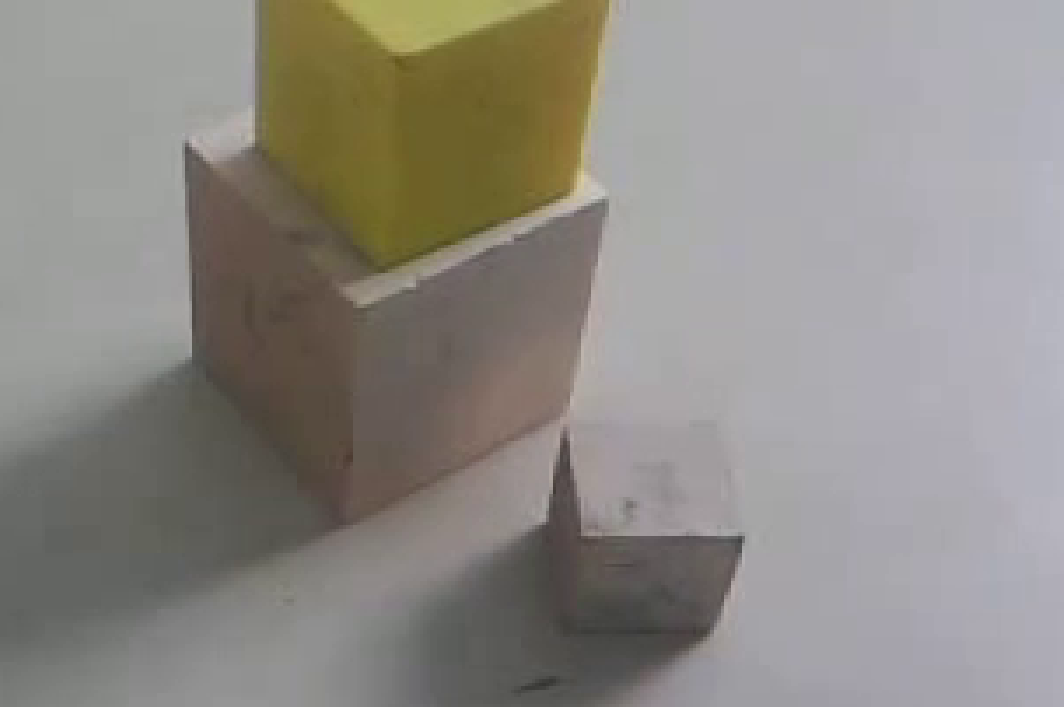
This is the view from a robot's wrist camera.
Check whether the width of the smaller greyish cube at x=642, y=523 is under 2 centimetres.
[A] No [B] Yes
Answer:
A
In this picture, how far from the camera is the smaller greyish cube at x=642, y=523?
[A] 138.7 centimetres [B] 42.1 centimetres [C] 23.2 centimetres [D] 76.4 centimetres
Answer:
B
